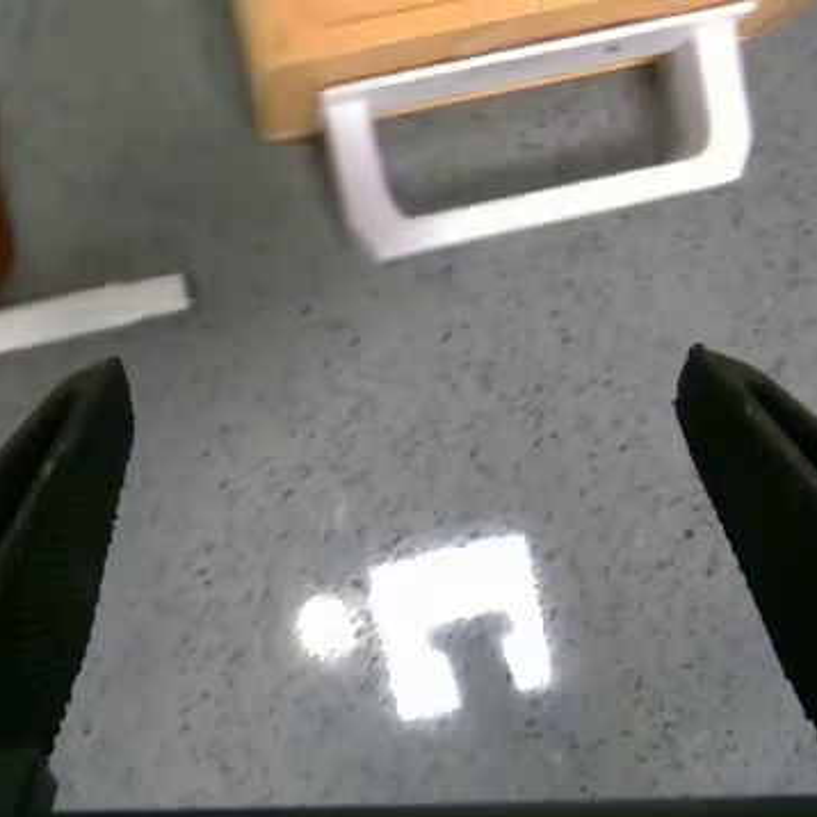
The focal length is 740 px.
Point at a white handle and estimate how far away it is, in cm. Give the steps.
Location: (692, 37)
Opposite edges: (337, 178), (745, 92)
Apparent size = √((745 − 337)² + (178 − 92)²) = 417 px
Actual size ≈ 14.7 cm
Distance = focal length × actual size ÷ apparent size = 740 × 14.7 ÷ 417 = 26.1 cm
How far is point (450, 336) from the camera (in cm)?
29.8
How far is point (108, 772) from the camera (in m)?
0.301
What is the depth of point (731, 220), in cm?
30.3
